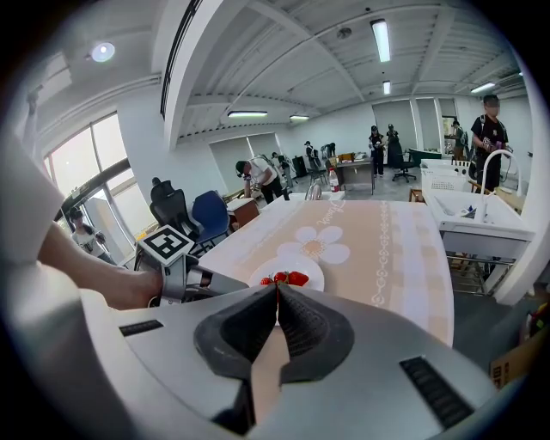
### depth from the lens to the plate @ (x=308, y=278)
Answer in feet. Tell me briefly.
Estimated at 0.8 feet.

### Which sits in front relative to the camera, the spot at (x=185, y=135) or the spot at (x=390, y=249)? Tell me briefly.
The spot at (x=390, y=249) is the nearer one.

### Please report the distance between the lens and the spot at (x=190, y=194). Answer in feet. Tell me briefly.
That's 10.8 feet.

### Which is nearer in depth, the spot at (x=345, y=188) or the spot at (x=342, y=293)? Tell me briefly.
Closer: the spot at (x=342, y=293)

